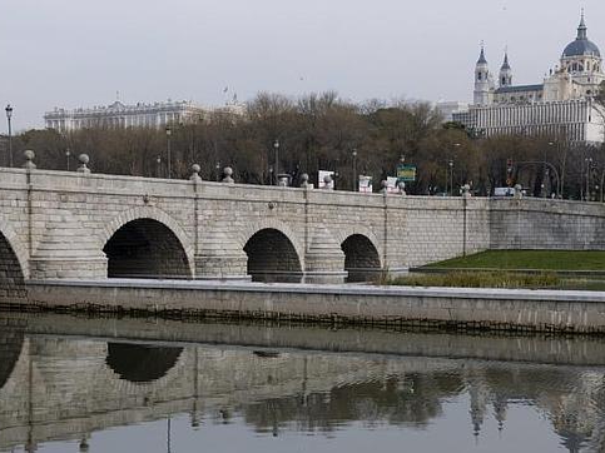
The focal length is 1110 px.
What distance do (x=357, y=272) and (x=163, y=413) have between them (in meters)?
39.7

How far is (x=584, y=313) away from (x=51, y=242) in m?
18.3

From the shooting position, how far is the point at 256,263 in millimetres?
54956

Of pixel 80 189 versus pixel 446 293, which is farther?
pixel 80 189

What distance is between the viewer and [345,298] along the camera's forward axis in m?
33.4

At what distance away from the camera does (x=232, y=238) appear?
4765 centimetres

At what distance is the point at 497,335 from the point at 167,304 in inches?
419

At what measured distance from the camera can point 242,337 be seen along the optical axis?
1255 inches

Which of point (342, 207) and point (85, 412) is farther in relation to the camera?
point (342, 207)

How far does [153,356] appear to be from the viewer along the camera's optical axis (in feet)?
94.1

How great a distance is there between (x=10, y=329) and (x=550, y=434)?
1924 centimetres

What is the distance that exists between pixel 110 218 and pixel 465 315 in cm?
1559

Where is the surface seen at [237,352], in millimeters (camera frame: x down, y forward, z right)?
(3329, 29305, -1722)

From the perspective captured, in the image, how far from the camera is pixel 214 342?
1221 inches

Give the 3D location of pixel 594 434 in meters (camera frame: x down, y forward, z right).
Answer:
(3.66, 19.65, 5.12)

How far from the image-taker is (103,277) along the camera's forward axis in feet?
129

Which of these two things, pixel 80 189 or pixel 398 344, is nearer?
pixel 398 344

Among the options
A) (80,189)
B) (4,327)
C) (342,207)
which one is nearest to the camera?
(4,327)

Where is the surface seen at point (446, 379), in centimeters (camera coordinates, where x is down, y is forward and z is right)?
(348, 2528, 327)

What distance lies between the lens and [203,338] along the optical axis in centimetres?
3165

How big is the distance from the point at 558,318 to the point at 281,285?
28.7 feet

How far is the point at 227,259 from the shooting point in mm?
46052

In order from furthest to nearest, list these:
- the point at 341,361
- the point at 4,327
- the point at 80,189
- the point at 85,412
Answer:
the point at 80,189 → the point at 4,327 → the point at 341,361 → the point at 85,412
